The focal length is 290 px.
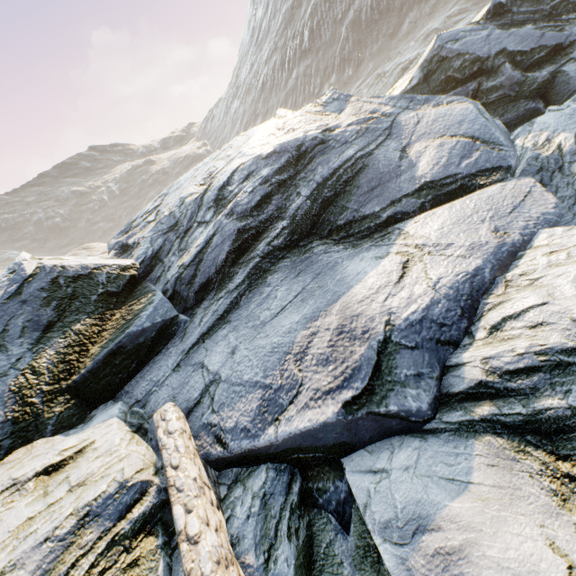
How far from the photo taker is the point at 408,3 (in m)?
59.9

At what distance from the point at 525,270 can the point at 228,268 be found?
723 cm

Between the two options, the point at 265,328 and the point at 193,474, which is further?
the point at 265,328

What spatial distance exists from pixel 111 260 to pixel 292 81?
278ft

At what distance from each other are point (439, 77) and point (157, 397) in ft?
62.7

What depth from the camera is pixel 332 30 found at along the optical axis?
6944cm

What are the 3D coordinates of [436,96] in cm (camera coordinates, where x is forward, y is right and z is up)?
(1100, 569, 730)

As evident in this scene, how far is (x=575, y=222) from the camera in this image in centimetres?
776

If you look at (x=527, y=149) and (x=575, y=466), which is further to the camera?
(x=527, y=149)

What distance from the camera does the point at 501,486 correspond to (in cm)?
366

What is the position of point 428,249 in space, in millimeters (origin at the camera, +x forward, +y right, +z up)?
(6684, 3269, 888)

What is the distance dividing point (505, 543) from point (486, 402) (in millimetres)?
1674

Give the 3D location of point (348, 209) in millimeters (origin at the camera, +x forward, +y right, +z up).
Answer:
(9328, 1968, 2551)

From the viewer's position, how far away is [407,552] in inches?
142

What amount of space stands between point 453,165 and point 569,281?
212 inches

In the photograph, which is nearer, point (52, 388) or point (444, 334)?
point (444, 334)

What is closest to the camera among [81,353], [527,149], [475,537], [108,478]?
[475,537]

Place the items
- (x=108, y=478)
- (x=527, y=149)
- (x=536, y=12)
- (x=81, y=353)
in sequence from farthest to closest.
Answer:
(x=536, y=12) → (x=527, y=149) → (x=81, y=353) → (x=108, y=478)

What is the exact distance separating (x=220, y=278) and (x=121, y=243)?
7729 mm

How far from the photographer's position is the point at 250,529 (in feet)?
14.7

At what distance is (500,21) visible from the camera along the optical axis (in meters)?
13.8

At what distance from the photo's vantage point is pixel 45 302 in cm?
809

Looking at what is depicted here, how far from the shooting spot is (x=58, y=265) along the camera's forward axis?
8.72 m
